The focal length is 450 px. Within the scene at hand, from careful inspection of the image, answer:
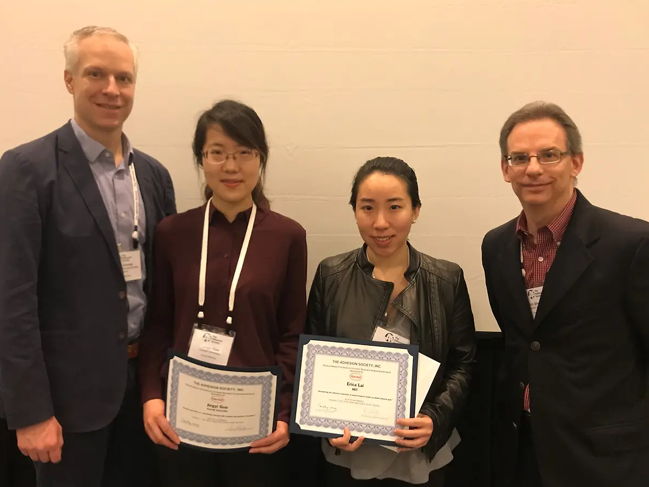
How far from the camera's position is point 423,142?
211 centimetres

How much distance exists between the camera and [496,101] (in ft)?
6.82

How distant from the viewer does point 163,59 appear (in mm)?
2081

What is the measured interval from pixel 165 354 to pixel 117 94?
2.98 ft

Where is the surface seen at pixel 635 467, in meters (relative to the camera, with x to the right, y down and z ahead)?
(0.98, 0.70, 1.41)

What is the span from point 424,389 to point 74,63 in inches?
62.5

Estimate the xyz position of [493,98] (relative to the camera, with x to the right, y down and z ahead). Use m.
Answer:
(0.78, -0.67, 2.08)

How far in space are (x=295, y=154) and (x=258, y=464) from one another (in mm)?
1314

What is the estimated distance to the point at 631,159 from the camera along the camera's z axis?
2.11m

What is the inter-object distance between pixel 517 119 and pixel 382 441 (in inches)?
44.8

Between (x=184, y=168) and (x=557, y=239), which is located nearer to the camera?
(x=557, y=239)

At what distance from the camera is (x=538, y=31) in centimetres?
205

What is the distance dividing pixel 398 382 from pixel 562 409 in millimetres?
533

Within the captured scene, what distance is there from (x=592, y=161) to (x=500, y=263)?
92 cm

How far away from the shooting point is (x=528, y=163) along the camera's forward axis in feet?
4.73

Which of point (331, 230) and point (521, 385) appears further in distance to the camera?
point (331, 230)

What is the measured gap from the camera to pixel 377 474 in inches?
59.5

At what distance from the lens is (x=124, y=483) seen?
1872 mm

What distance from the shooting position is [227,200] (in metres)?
1.56

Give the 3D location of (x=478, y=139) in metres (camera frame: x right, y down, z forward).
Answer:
(0.72, -0.48, 2.10)

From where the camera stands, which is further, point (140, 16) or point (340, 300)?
point (140, 16)
